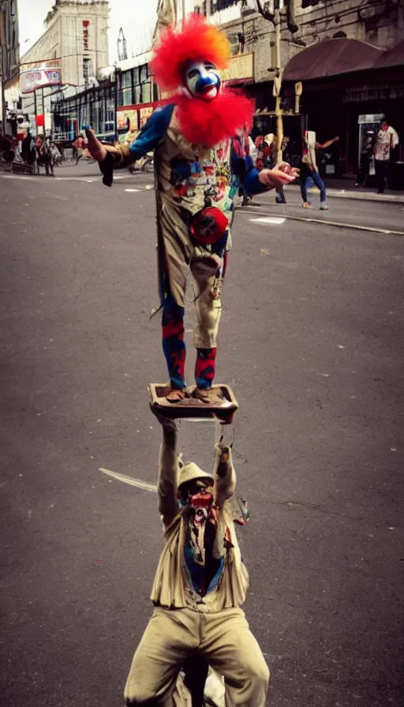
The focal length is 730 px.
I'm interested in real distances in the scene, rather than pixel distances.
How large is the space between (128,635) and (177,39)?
10.6 feet

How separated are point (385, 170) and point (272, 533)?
1663 centimetres

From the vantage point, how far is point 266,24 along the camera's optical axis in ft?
92.3

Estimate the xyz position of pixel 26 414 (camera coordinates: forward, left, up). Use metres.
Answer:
(6.89, 1.65, -0.58)

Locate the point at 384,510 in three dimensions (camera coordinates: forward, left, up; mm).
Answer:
(5445, -1361, -1167)

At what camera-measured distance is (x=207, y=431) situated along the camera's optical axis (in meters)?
6.71

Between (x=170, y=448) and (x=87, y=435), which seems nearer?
(x=170, y=448)

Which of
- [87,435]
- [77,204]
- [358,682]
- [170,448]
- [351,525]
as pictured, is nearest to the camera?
[170,448]

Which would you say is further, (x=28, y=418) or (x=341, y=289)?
(x=341, y=289)

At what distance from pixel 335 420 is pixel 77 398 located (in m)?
2.49

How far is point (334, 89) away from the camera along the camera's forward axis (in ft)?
82.0

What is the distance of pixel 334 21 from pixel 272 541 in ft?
76.9

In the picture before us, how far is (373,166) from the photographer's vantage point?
2200 centimetres

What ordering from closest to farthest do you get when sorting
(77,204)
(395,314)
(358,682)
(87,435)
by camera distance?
1. (358,682)
2. (87,435)
3. (395,314)
4. (77,204)

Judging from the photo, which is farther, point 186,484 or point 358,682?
point 358,682

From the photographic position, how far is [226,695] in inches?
131

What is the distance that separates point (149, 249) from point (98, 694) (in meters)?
8.75

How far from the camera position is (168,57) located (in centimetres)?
277

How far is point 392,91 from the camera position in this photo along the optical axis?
22.0m

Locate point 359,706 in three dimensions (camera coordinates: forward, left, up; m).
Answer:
(3.82, -0.82, -1.85)

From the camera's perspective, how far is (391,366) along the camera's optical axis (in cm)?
787

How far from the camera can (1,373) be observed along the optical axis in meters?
7.72

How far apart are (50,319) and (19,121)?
56681mm
